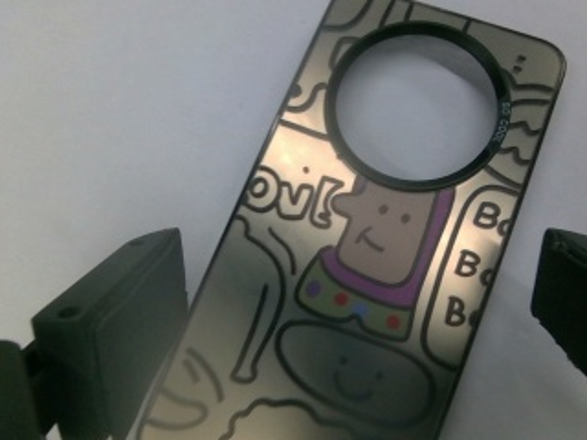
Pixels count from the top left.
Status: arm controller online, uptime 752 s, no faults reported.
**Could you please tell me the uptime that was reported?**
752 s.

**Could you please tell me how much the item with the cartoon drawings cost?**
I'm afraid the photo doesn't show what it cost, so I can't tell.

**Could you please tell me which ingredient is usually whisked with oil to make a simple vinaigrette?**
Vinegar.

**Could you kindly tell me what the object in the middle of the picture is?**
A phone case.

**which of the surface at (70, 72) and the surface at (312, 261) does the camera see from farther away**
the surface at (70, 72)

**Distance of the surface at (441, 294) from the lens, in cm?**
roughly 10.8 cm

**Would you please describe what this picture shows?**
A shiny phone case with cartoon line drawings and a large round camera opening lies on a pale surface, with dark gripper fingers at the left and right edges.

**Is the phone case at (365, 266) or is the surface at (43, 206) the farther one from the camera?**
the surface at (43, 206)

